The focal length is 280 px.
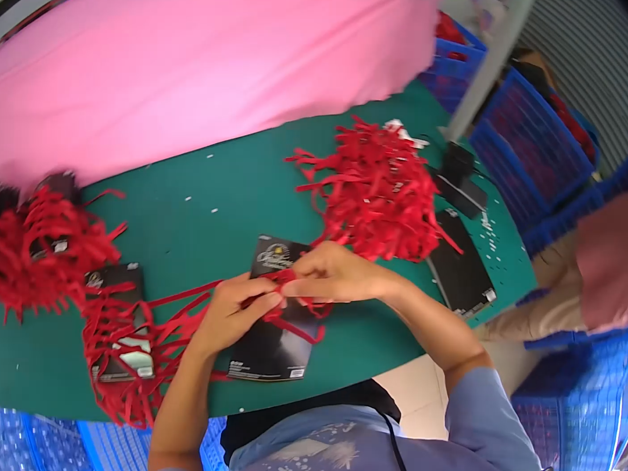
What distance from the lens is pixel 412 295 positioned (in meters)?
0.309

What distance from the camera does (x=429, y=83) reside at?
30.93 inches

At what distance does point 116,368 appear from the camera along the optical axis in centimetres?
30.8

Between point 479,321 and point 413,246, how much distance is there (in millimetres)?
205

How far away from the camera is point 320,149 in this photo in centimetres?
56.3

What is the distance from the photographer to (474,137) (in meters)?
1.329

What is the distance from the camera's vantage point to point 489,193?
55.9 cm

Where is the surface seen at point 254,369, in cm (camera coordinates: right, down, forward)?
(-8.4, 20.0, 37.0)

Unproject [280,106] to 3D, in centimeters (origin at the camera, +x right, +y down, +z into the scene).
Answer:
(-6.0, -26.1, 50.9)

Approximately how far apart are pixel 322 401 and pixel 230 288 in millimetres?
325

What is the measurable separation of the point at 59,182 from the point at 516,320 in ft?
5.222

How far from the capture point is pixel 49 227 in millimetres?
323

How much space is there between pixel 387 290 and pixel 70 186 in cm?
62.0

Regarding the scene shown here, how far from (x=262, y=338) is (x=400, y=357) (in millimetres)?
234

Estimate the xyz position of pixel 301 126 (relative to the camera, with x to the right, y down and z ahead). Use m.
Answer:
(-0.023, -0.240, 0.573)

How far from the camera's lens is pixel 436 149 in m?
0.578

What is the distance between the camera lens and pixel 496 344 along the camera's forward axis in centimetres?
106.5
